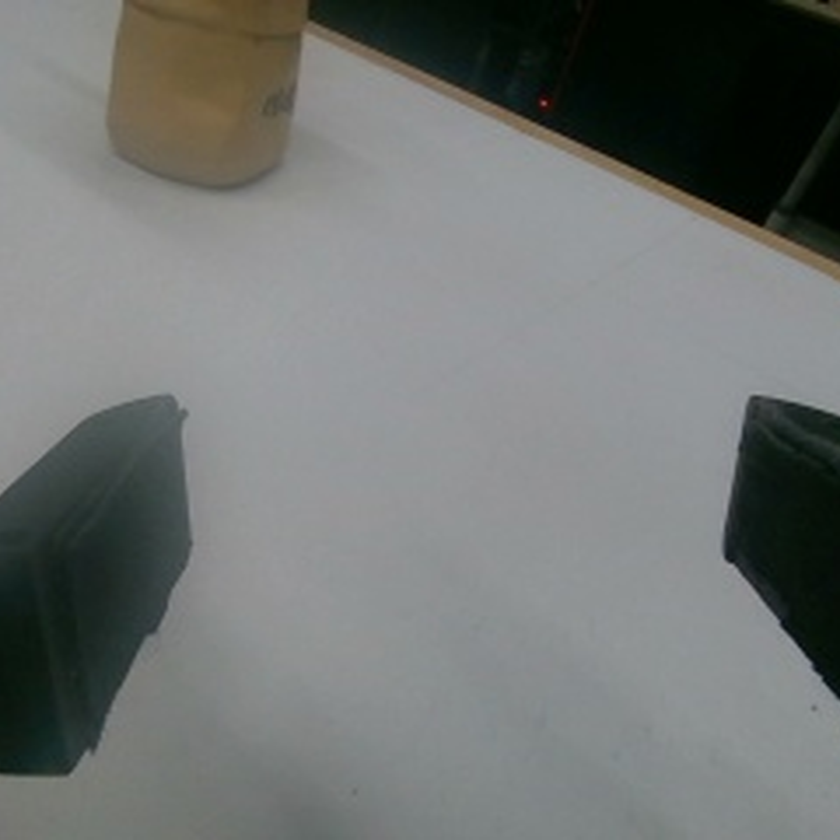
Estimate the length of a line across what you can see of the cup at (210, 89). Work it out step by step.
True span ≈ 6.8 cm
Endpoints: (114, 80), (291, 97)
Apparent span = sqrt((291 - 114)^2 + (97 - 80)^2) = 178 px
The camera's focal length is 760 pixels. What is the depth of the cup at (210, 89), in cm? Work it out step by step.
Distance from the camera = focal length * true span / apparent span = 760 * 6.8 / 178 = 29.0 cm
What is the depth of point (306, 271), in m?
0.27
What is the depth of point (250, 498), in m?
0.18
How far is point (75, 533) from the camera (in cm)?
6.8
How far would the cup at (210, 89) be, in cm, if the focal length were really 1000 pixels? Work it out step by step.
Distance from the camera = focal length * true span / apparent span = 1000 * 6.8 / 178 = 38.2 cm
